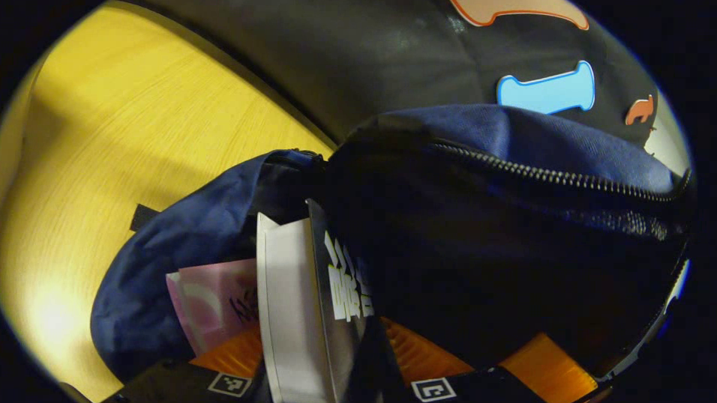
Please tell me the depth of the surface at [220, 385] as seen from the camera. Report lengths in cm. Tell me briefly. Close to 5.1 centimeters.
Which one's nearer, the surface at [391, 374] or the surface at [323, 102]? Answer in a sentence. The surface at [391, 374] sits closer.
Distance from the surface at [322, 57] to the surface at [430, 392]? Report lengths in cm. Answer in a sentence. My estimate is 38.3 centimeters.
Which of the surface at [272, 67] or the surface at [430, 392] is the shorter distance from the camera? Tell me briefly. Closer: the surface at [430, 392]
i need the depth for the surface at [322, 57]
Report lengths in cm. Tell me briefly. About 27.7 centimeters from the camera.
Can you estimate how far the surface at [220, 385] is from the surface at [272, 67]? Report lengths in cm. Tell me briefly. About 40.4 centimeters.
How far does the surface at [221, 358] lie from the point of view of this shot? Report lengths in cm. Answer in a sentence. The surface at [221, 358] sits about 7.2 centimeters away.
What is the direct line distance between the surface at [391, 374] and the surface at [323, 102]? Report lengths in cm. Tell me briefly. Around 39.7 centimeters, point to point.
